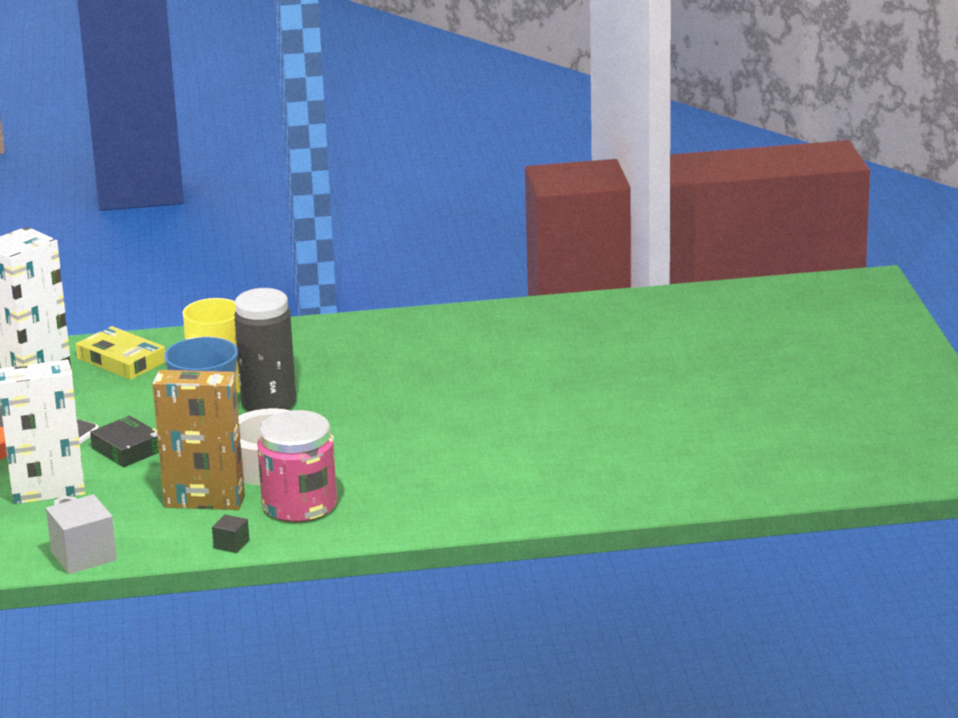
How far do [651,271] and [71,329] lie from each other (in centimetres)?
114.0

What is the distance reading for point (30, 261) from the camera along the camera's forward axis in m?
3.271

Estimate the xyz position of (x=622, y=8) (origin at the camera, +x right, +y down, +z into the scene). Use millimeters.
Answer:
(249, -611, 4573)

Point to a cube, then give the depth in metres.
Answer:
(81, 534), 2.941 metres

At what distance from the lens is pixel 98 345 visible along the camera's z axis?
341.8cm

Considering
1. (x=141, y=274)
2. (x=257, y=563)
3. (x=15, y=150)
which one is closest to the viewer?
(x=257, y=563)

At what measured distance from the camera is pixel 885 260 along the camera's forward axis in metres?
5.100

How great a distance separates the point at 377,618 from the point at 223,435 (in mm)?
1036

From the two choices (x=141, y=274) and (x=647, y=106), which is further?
(x=141, y=274)

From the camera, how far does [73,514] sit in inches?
116.41

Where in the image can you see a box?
(199, 439)

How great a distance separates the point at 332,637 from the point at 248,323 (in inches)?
34.54

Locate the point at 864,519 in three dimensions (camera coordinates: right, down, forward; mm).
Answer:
(447, 186, 3045)

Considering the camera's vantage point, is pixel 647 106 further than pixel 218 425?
Yes

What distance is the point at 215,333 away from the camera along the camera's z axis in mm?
3286

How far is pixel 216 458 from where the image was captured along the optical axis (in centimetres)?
304.1

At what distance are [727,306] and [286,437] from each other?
2.531 ft

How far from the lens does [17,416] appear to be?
3049 millimetres

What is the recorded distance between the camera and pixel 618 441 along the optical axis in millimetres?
3192
